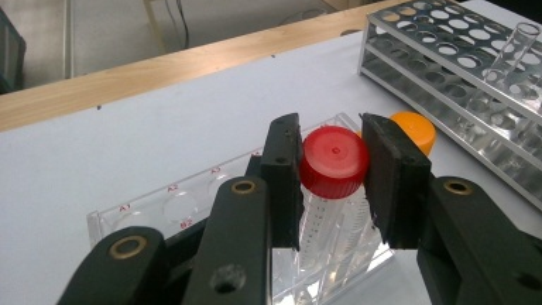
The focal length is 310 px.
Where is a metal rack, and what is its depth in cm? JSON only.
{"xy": [431, 45], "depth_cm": 26.8}
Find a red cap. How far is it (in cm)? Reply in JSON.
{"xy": [326, 167], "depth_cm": 9.5}
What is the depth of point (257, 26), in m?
1.904
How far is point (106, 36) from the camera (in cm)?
180.8
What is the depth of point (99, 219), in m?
0.148
